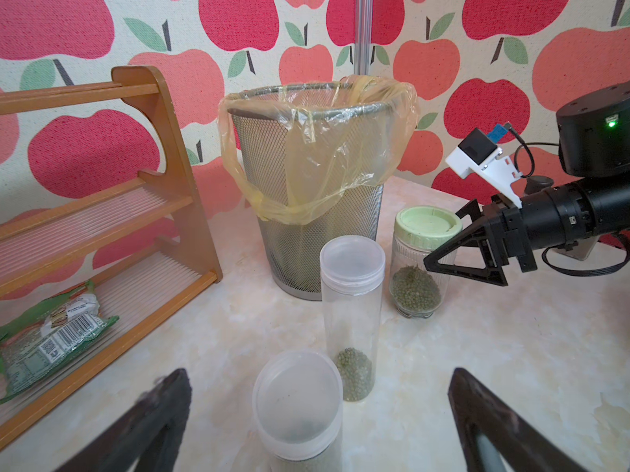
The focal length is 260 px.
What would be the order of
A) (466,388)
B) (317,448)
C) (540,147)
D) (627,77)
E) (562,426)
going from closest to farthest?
1. (466,388)
2. (317,448)
3. (562,426)
4. (627,77)
5. (540,147)

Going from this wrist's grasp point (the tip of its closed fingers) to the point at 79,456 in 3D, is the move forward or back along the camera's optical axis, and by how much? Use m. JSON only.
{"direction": "back", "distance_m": 0.034}

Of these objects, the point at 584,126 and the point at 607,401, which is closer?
the point at 584,126

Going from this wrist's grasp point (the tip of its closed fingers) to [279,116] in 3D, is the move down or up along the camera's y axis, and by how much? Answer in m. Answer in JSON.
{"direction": "up", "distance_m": 0.156}

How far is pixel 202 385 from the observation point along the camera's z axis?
326 mm

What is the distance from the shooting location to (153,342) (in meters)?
0.379

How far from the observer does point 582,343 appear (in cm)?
33.7

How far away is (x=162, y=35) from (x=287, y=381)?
0.596 metres

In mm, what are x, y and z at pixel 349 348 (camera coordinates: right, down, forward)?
(32, 99, 248)

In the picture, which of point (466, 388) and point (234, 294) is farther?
point (234, 294)

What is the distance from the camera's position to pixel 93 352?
35.6 cm

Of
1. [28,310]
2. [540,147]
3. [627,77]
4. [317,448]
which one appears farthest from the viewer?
[540,147]

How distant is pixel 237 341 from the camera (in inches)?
14.67

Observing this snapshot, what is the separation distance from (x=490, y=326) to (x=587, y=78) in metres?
0.487

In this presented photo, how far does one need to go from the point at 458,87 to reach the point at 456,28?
11.8 cm

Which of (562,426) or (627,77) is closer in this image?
(562,426)

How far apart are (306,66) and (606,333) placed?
0.780m

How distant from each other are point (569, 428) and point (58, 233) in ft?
1.978

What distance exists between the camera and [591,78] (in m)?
0.472

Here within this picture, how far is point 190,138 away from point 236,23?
0.250 metres

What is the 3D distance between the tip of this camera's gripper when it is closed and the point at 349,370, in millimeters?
193

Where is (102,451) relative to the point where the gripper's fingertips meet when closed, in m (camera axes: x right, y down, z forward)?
(-0.051, -0.002, -0.033)

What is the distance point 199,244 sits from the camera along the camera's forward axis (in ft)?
1.420

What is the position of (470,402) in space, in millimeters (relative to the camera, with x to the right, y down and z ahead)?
(49, 49, 83)

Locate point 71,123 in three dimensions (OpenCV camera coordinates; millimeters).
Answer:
(-404, -176, 445)

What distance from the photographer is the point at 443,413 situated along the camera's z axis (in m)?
0.284

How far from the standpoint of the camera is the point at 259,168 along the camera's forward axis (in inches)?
12.11
